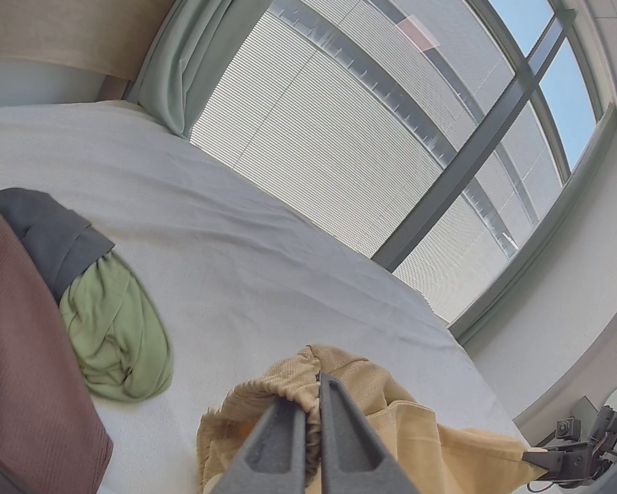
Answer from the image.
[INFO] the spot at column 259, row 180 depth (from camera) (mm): 1173
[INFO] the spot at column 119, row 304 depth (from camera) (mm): 188
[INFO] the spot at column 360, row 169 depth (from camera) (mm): 1269
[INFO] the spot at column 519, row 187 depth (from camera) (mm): 1405
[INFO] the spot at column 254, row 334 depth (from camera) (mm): 329
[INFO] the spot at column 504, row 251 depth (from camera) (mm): 1637
